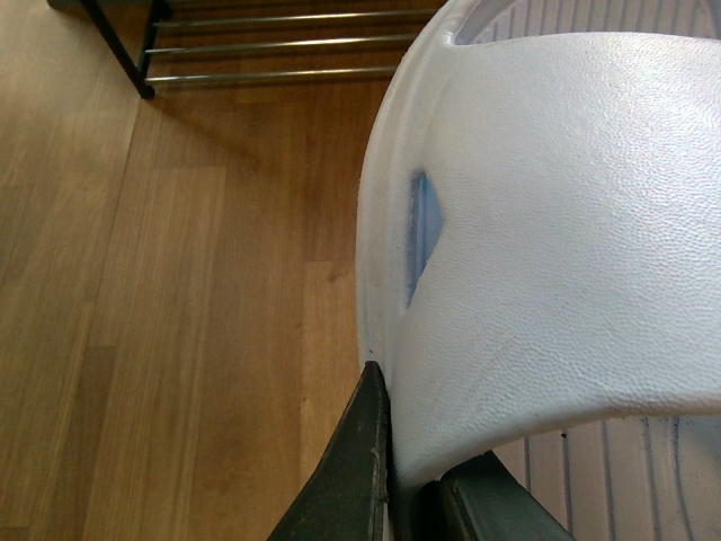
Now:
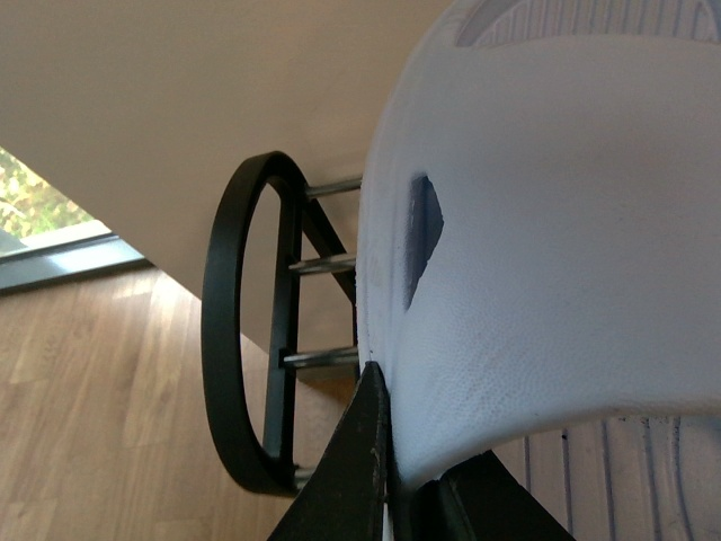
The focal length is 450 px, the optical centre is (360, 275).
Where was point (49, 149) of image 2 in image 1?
out of view
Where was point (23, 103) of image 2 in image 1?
out of view
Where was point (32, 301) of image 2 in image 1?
out of view
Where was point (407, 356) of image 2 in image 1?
moved
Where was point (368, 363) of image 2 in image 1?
on the gripper
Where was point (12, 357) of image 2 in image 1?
out of view
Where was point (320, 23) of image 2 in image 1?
out of view
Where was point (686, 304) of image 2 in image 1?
moved
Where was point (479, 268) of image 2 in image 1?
moved
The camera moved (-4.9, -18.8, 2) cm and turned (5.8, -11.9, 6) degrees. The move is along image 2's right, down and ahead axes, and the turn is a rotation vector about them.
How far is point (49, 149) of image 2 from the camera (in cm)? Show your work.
In image 1: out of view, so can't triangulate
Depth ≈ 31.4 cm
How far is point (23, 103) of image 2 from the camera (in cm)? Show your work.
In image 1: out of view, so can't triangulate
Depth ≈ 28.1 cm
